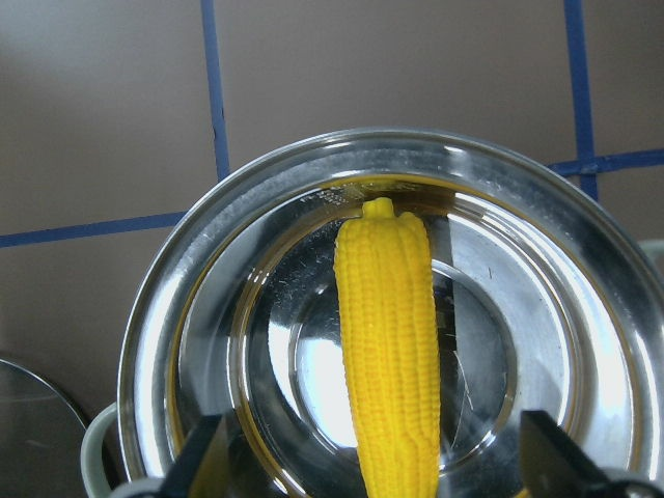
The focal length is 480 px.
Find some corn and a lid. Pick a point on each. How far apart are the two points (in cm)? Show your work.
Corn: pixel (384, 256), depth ≈ 22.7 cm
Lid: pixel (550, 306), depth ≈ 23.1 cm
Difference in the image plane ≈ 8.4 cm
Depth difference = 23.1 - 22.7 = 0.4 cm
Distance = √(difference in the image plane² + depth difference²) = √(8.4² + 0.4²) = 8.4 cm
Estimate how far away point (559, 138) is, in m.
0.302
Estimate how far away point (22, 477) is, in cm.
39.2
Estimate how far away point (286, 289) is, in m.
0.292
